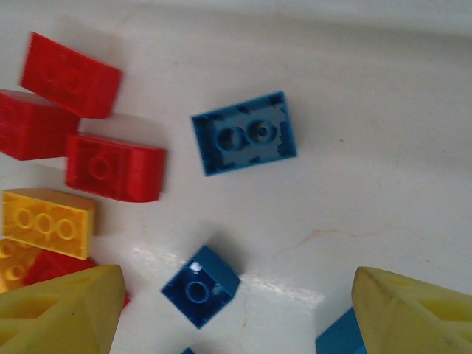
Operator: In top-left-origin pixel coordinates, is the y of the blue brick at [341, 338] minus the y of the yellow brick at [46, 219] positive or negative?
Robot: Positive
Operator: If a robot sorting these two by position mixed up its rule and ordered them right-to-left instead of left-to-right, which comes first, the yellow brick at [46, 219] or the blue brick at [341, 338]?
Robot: The blue brick
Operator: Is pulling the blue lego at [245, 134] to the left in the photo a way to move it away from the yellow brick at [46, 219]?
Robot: No
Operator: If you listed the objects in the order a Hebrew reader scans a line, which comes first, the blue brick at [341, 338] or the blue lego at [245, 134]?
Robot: The blue brick
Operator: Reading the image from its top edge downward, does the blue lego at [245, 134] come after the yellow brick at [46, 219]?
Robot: No
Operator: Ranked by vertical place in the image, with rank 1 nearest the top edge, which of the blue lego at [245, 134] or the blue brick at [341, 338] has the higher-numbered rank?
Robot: The blue brick
